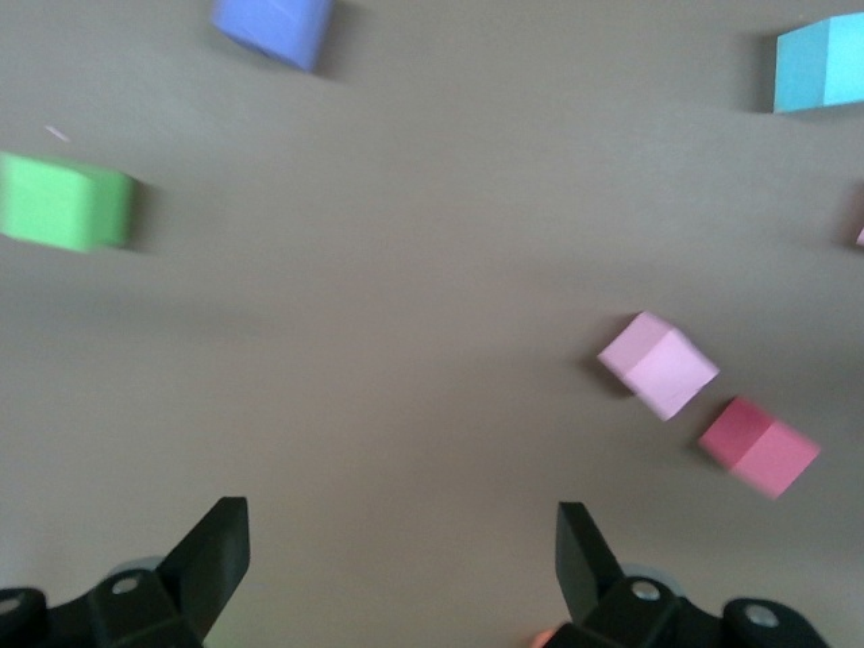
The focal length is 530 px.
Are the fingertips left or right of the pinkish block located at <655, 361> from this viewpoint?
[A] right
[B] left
B

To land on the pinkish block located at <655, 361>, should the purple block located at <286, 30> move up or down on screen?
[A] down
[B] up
A

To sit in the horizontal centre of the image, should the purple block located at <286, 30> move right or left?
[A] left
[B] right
B

